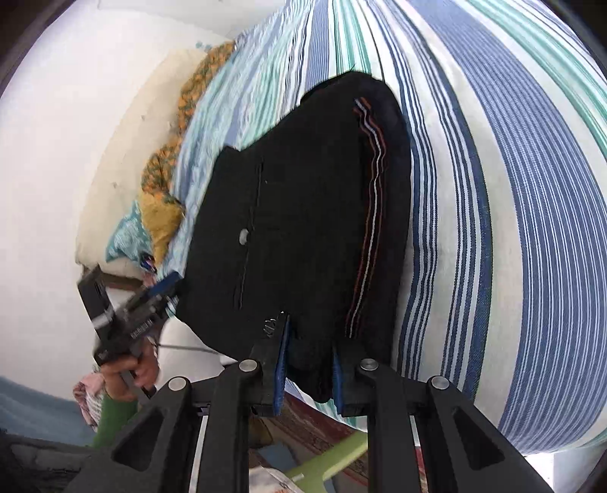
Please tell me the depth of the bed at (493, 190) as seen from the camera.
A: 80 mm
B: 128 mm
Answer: A
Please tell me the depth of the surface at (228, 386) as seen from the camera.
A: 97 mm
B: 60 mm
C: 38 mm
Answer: B
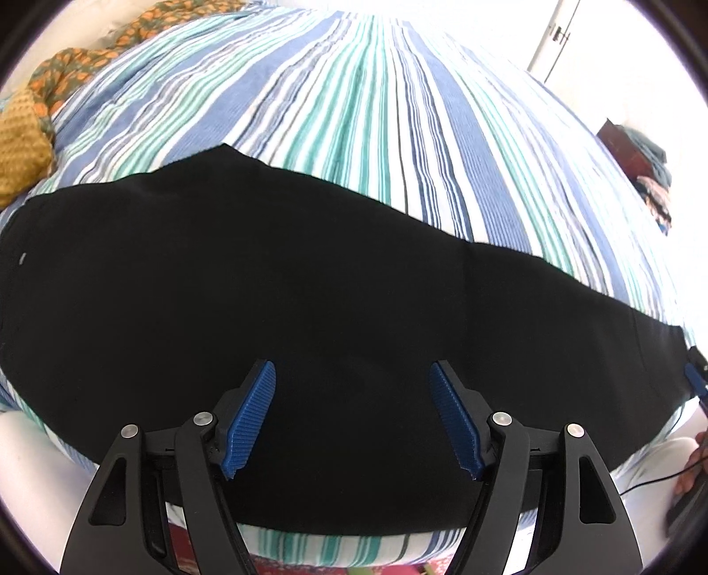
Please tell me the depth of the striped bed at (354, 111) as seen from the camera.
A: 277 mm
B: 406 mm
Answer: A
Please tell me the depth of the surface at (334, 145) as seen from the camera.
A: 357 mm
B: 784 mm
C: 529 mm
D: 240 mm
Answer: D
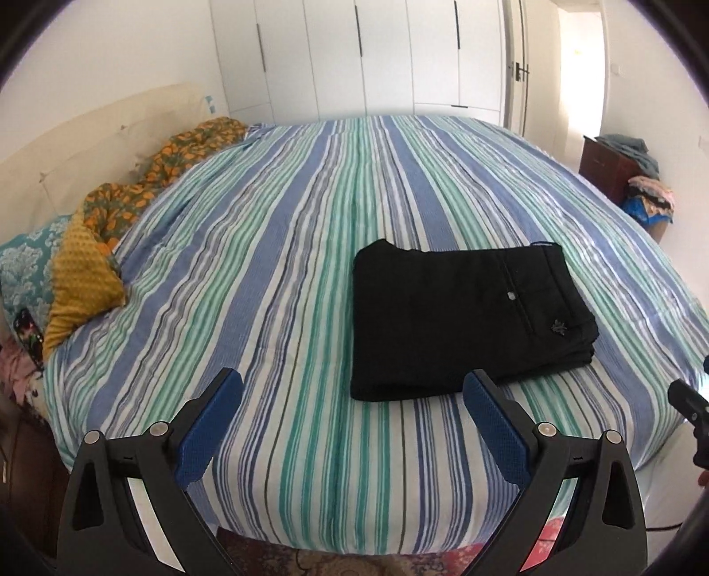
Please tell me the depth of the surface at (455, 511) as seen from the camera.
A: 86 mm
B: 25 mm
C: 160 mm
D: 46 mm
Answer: C
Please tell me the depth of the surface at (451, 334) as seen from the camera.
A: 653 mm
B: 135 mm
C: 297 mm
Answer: C
